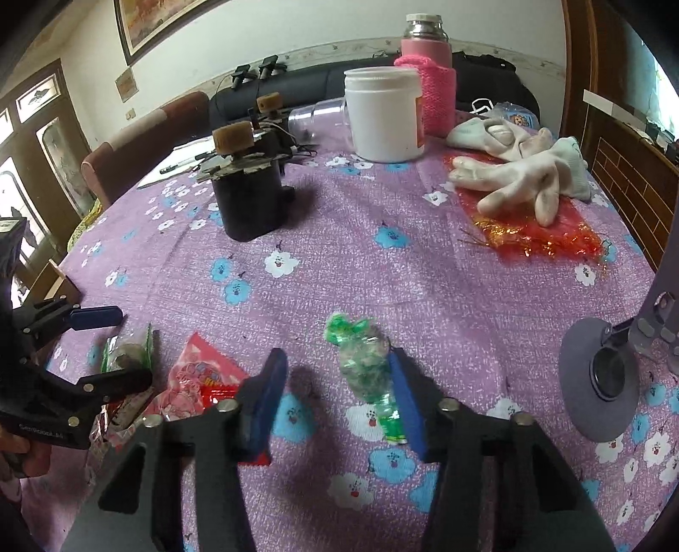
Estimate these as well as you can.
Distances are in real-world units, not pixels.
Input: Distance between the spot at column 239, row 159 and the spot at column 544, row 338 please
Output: 25.0 cm.
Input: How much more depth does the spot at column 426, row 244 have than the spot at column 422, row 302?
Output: 3.1 cm.
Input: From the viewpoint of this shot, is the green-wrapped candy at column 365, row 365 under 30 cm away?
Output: Yes.
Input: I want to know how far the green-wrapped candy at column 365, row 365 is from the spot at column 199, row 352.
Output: 9.0 cm.
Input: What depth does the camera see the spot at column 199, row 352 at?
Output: 12.6 cm.
